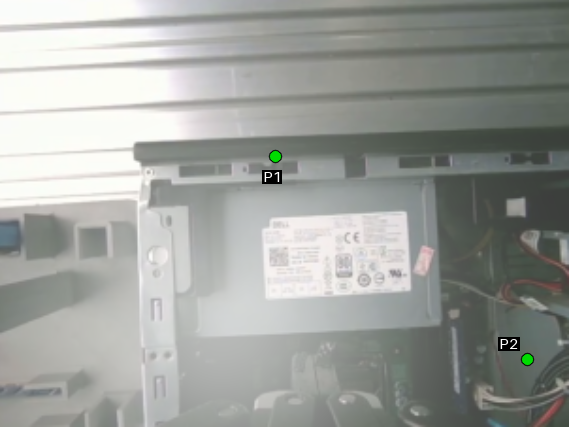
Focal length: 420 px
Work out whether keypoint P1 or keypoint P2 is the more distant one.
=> Of keypoint P1 and keypoint P2, the one with the larger depth is keypoint P2.
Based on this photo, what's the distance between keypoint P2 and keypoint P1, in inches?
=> The actual distance between keypoint P2 and keypoint P1 is close to 12.3in.
